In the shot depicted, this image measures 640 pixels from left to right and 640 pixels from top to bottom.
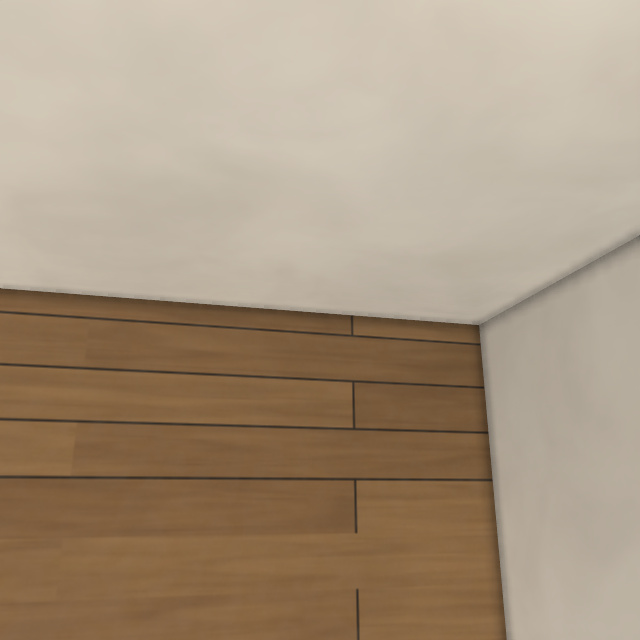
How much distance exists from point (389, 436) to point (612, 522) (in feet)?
1.885

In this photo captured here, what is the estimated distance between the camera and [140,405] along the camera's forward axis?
4.684ft

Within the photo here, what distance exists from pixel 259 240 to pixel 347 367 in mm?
552

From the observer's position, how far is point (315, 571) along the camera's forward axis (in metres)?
1.417

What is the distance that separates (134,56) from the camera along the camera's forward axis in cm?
68.3

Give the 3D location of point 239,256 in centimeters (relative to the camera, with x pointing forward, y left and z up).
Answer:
(124.3, 17.3, 13.7)

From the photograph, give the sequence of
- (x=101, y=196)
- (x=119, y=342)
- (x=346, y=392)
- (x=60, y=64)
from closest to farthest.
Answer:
(x=60, y=64)
(x=101, y=196)
(x=119, y=342)
(x=346, y=392)

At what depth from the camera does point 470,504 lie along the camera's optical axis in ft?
5.136

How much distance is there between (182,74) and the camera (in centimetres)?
71.2

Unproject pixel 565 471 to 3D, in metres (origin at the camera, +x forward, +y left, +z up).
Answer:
(1.312, -0.557, -0.344)

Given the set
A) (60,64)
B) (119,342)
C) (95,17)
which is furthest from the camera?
(119,342)

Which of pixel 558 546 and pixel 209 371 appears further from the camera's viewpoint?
pixel 209 371

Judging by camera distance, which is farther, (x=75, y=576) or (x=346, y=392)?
(x=346, y=392)

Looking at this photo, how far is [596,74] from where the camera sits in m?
0.713

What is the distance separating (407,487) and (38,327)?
1.025 m

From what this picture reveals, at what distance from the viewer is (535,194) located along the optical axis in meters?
0.994

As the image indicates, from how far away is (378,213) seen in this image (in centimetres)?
105.8

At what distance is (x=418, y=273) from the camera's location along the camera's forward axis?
52.73 inches

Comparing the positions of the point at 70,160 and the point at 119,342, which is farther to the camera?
the point at 119,342

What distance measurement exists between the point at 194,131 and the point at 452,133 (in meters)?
0.368

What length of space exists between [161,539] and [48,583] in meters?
0.249

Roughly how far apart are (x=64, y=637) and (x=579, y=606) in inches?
43.75

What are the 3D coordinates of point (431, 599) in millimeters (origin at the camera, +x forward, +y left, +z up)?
(1467, -283, -710)
